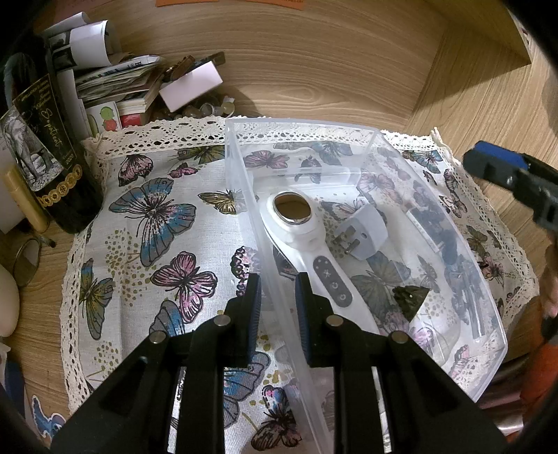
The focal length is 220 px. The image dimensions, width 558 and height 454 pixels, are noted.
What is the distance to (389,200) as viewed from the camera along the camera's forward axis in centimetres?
21.1

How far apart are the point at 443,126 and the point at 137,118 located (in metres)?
0.525

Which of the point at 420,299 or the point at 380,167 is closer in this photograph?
the point at 420,299

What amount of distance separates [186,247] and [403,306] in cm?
19.3

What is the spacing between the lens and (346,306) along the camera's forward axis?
5.40 inches

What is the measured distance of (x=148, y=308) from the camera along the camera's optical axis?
128 mm

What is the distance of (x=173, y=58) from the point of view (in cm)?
20.1

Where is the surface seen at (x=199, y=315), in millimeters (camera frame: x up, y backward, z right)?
(-62, -133, -56)

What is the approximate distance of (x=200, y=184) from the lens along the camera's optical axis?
0.674ft

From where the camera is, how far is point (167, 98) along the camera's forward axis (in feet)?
0.625

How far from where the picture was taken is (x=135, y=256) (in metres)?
0.149

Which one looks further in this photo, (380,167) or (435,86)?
(435,86)

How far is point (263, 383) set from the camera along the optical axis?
0.115 m

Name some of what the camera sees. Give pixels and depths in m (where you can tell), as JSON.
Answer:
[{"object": "clear plastic bin", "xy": [370, 134]}, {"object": "dark metal cone", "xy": [410, 297], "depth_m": 0.153}, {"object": "butterfly cloth", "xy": [157, 224], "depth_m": 0.170}, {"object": "grey plug adapter", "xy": [366, 232], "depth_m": 0.170}, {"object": "wooden wall", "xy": [314, 59], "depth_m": 0.264}, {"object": "white box", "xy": [190, 86], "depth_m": 0.193}]

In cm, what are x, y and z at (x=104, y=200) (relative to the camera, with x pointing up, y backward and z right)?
(2.9, -18.0, -19.6)

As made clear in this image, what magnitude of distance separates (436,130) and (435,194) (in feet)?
0.504

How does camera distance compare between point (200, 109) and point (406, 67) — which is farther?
point (406, 67)

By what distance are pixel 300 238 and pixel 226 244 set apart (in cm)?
6.2
